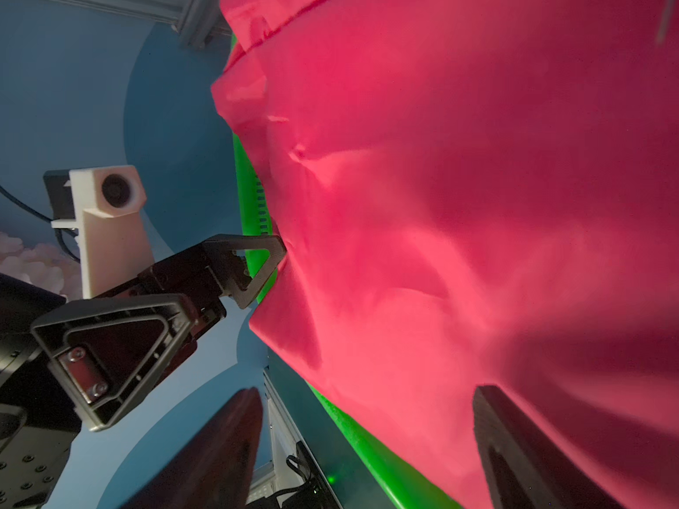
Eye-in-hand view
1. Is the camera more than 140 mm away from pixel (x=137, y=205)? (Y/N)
Y
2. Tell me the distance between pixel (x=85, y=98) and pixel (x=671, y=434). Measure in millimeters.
688 mm
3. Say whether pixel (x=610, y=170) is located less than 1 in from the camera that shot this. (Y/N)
N
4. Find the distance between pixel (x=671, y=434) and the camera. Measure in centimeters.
6.7 cm
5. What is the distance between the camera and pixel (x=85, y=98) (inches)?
19.0 in
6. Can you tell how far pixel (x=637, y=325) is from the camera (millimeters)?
66 mm
